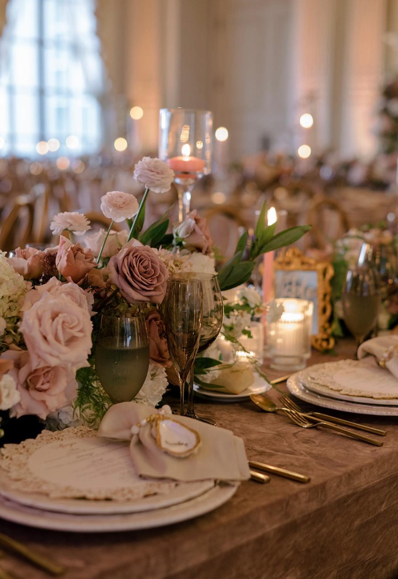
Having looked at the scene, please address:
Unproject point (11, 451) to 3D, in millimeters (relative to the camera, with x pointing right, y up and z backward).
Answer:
(-224, -194, -855)

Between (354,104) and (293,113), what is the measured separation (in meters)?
0.91

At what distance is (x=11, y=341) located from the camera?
939mm

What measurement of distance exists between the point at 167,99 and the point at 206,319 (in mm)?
10221

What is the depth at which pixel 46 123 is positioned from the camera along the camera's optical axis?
1053 cm

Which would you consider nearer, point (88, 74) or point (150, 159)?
point (150, 159)

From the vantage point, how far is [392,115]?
6727mm

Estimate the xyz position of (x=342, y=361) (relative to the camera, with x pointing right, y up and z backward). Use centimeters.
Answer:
(27, -14, -137)

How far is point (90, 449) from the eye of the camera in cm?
88

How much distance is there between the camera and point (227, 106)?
10713 mm

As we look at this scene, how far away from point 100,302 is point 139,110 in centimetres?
622

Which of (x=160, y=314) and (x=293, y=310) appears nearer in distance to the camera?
(x=160, y=314)

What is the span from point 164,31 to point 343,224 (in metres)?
8.32

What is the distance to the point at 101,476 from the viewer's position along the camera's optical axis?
0.80 meters

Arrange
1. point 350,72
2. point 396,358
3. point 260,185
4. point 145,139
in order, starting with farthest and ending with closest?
point 145,139, point 350,72, point 260,185, point 396,358

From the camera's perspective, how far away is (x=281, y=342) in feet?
4.67

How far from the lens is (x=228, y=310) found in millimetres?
1237

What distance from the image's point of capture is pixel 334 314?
5.37ft

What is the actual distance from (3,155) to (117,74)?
250 centimetres

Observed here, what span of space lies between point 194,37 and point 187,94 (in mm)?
844

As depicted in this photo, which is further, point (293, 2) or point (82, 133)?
point (82, 133)

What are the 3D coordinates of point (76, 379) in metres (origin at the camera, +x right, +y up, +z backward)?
(-0.17, -0.12, -0.98)

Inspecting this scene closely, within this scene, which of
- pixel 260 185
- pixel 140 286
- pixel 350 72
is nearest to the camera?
pixel 140 286
